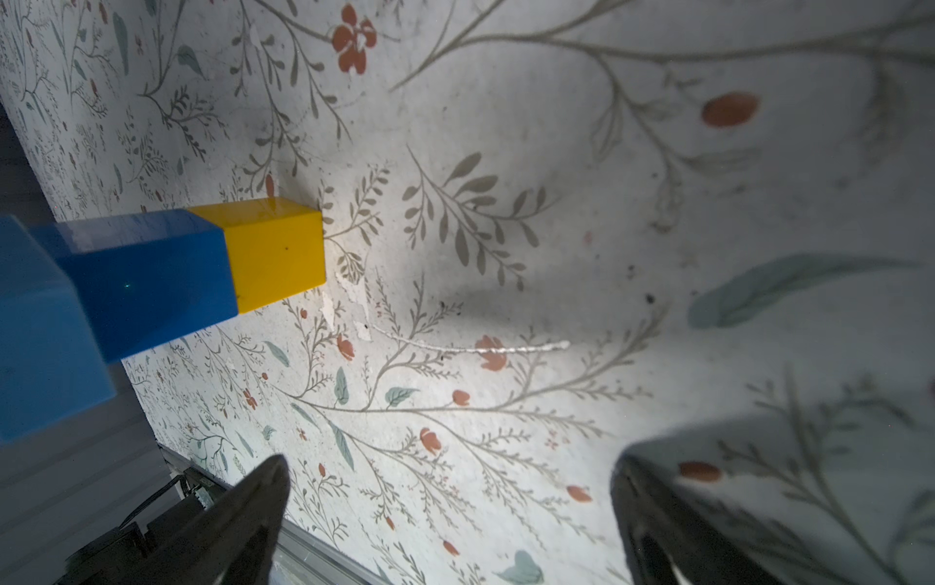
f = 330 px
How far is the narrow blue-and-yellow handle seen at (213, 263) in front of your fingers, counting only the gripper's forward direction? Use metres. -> 0.040 metres
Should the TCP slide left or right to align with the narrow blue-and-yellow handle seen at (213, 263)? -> left
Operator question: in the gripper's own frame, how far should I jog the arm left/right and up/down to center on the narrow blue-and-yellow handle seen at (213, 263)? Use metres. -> 0.083 metres to the left, 0.045 metres up
